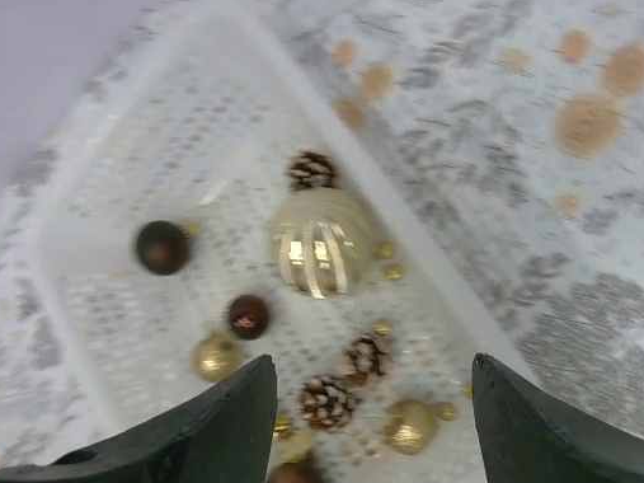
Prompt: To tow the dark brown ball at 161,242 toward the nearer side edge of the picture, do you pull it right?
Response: no

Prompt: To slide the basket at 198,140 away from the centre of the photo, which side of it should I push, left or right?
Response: right

